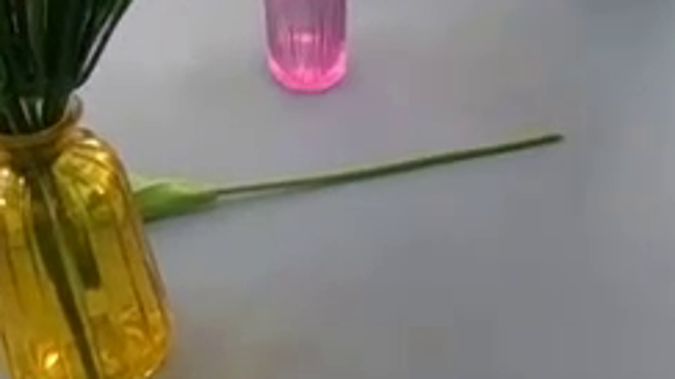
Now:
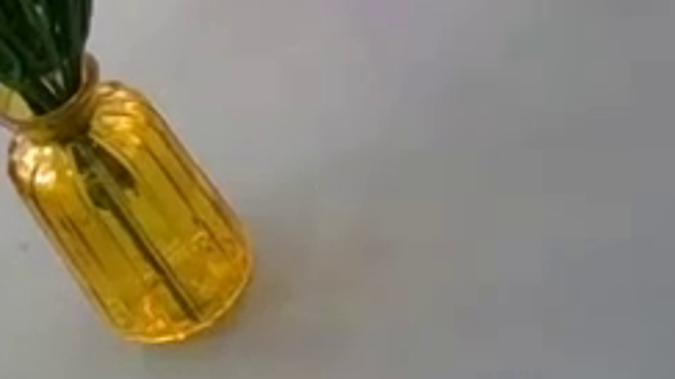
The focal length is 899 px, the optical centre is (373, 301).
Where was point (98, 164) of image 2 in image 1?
[51, 202]
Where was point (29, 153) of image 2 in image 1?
out of view
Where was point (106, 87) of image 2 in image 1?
[81, 133]
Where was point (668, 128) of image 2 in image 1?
[597, 318]
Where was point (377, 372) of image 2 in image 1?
out of view
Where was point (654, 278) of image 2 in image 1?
out of view
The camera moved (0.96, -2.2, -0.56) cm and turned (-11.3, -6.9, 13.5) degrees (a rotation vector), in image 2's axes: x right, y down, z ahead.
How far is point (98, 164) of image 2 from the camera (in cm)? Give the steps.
In image 1: (51, 202)
Lens distortion: small
Corrected for the turn = (51, 202) rotated by (11.3, 6.9, -13.5) degrees = (125, 92)
Parallax in y = 92 − 164 = -72 px
Pixels from centre = 92 − 301 = -209 px
Depth = (focal length × move down − pixels from centre × move ahead) / parallax = (899 × (-2.2) − (-209) × (-0.56)) / (-72) = (-1977.8 − 117.04) / (-72) = -2094.84 / (-72) = 29.1 cm
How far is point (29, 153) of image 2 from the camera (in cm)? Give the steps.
In image 1: out of view, so can't triangulate
Depth ≈ 28.9 cm
